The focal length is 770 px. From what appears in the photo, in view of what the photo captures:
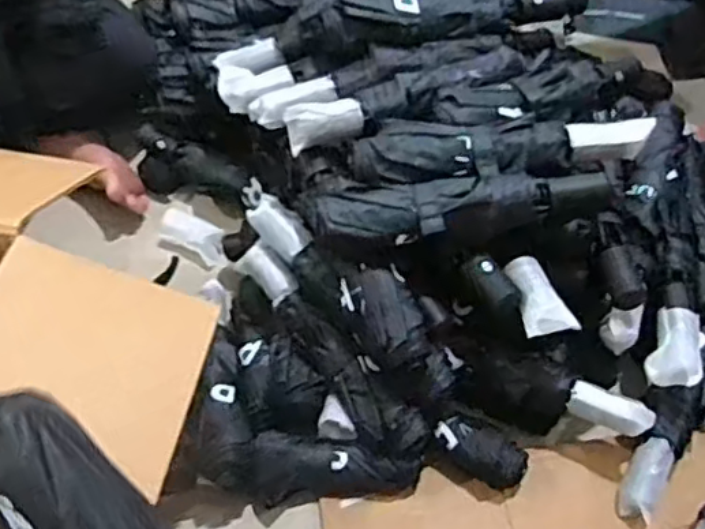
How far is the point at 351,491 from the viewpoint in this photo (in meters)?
0.759

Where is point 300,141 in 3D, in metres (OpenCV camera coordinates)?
(-0.049, -0.116, 0.770)

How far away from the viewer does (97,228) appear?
1.011m

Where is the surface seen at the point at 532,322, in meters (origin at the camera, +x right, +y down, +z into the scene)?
(0.167, 0.054, 0.704)

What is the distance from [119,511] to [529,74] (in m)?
0.661

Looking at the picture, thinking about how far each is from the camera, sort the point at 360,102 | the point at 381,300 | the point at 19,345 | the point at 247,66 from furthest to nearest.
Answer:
the point at 247,66 → the point at 360,102 → the point at 381,300 → the point at 19,345

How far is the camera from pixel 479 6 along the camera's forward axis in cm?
87.5

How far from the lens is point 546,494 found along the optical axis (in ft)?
2.495

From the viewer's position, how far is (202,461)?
728 mm

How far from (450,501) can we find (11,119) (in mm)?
700

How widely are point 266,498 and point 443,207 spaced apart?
33.2cm

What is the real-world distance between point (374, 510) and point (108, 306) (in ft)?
1.078

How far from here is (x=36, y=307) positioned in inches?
25.06

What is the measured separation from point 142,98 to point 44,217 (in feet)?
0.637

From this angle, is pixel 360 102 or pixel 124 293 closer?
pixel 124 293

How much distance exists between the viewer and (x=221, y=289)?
0.915 meters

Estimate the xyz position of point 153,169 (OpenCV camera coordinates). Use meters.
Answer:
(-0.264, -0.122, 1.065)

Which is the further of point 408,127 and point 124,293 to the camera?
point 408,127

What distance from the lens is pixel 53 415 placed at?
0.339m

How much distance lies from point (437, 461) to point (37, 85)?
2.214 feet

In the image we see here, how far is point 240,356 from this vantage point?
33.38 inches

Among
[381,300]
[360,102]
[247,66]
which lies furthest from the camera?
[247,66]
